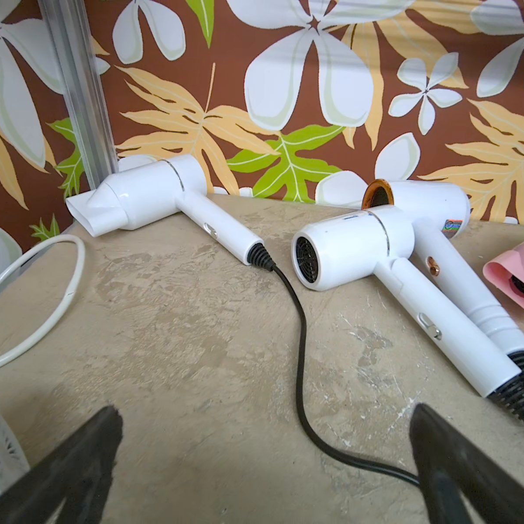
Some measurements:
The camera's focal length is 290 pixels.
The small coloured sticker @ [453, 225] is positioned to the gripper's right.
Centering the tool tip on the copper-rimmed white dryer @ [426, 204] calls for a sideways translation of 188 mm to the right.
Relative to the jaws, the side-to-side position of the grille-faced white dryer @ [350, 249] is 79 mm to the right.
The left/right gap between the gripper fingers and the nozzled white dryer @ [145, 195] measures 147 mm to the left.
To be level with the nozzled white dryer @ [145, 195], the gripper must still advance 286 mm.
